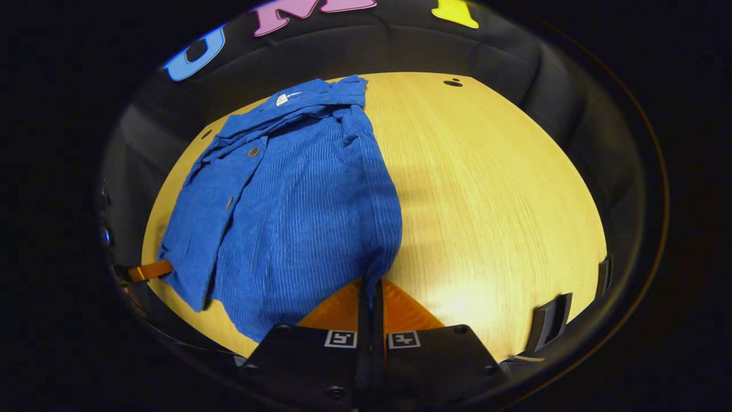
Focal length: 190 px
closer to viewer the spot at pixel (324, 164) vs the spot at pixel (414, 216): The spot at pixel (414, 216)
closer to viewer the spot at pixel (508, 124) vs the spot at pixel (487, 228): The spot at pixel (487, 228)
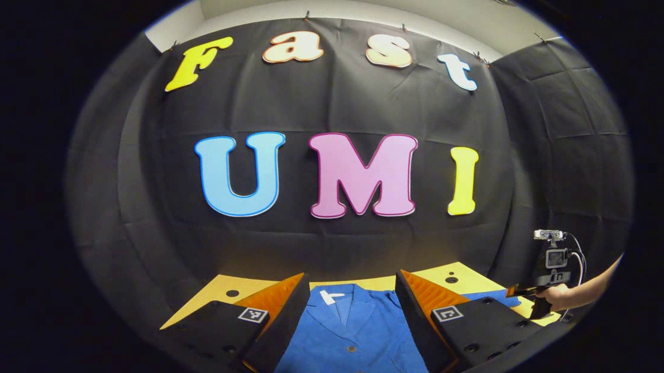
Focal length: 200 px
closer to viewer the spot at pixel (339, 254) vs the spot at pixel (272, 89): The spot at pixel (272, 89)
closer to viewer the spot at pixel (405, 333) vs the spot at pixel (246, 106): The spot at pixel (405, 333)
